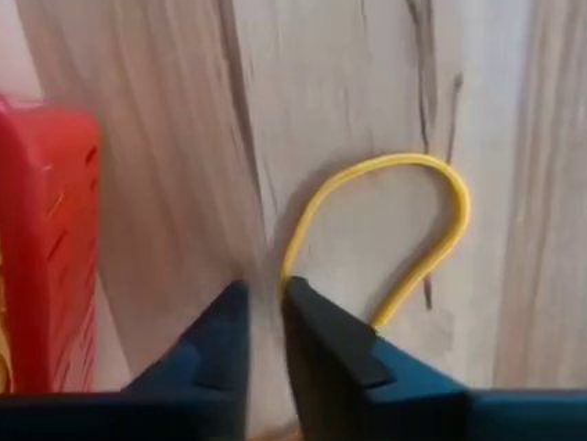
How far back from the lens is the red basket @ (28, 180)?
Around 6.0cm.
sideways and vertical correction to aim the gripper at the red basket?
Roughly 3.7cm to the left and 4.0cm up.
